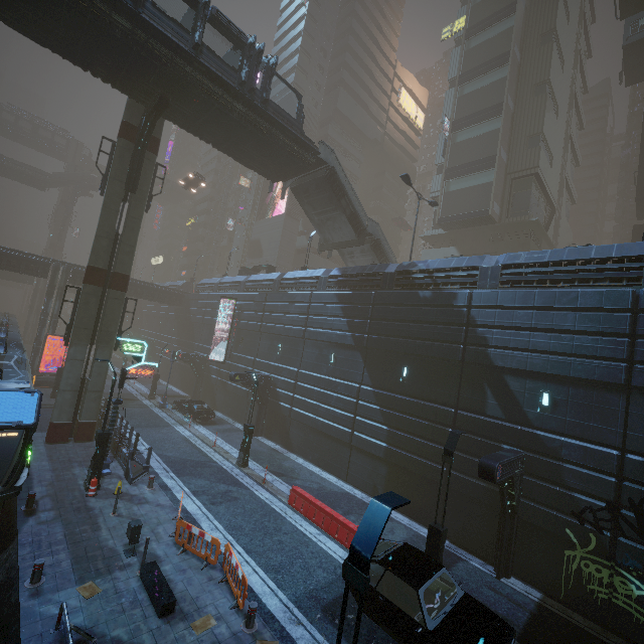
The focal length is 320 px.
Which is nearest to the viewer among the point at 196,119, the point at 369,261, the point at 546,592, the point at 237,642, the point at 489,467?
the point at 237,642

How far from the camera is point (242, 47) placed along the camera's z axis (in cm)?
1812

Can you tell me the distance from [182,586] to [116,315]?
1542 cm

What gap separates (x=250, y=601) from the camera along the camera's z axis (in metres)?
9.59

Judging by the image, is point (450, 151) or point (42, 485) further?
point (450, 151)

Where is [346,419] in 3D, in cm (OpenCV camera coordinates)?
(155, 610, 2023)

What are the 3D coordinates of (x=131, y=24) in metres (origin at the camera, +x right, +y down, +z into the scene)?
(-8.64, -13.48, 14.59)

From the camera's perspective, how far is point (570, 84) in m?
40.7

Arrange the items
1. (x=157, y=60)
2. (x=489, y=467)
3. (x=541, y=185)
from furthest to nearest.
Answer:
1. (x=541, y=185)
2. (x=157, y=60)
3. (x=489, y=467)

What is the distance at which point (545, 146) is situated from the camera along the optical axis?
3553 cm

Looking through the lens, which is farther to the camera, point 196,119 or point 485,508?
point 196,119

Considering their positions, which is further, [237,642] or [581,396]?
[581,396]

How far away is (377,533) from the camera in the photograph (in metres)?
4.51

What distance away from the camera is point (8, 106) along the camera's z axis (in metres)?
68.1

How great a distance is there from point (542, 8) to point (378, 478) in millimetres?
51868

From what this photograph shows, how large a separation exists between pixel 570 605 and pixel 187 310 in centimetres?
4117

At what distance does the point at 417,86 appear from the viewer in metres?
66.2

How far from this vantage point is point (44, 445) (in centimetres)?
1762

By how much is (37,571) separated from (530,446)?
56.3 feet

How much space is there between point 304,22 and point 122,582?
67.7 m

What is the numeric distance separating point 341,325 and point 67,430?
56.6 feet

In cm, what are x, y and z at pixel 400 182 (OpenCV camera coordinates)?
(1627, -2870, 6631)

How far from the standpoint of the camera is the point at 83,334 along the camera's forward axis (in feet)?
60.8
